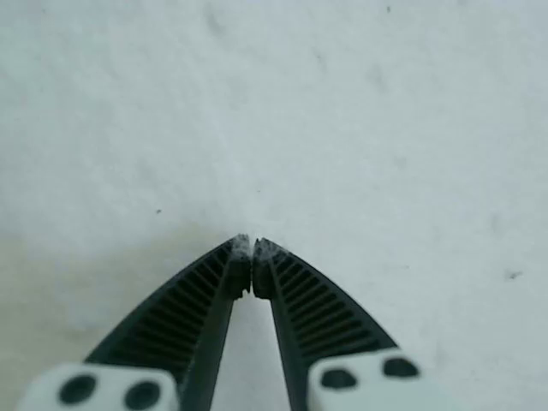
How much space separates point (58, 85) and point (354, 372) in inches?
5.89

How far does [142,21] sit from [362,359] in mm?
151

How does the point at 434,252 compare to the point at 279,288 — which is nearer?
the point at 279,288

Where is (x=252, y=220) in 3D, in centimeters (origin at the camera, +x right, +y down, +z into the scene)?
(-0.7, 0.9, 16.2)

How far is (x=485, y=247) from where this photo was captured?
0.17 meters

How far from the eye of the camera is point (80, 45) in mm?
157

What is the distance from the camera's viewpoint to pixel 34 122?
15.3 cm

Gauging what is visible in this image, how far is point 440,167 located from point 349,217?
0.157 feet

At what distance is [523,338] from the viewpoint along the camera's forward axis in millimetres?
176

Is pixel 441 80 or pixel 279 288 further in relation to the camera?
pixel 441 80

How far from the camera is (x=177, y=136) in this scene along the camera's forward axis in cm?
16.0

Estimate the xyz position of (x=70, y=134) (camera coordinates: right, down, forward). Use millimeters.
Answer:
(-79, -26, 155)

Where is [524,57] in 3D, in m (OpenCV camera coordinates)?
(0.120, -0.067, 0.183)

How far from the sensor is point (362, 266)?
0.548 feet

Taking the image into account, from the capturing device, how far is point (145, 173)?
0.516 ft

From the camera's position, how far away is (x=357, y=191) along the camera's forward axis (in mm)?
168

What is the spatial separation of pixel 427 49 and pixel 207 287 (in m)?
0.14

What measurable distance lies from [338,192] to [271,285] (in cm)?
6.3

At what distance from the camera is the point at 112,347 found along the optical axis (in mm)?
87

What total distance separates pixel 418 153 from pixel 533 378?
11.5 centimetres
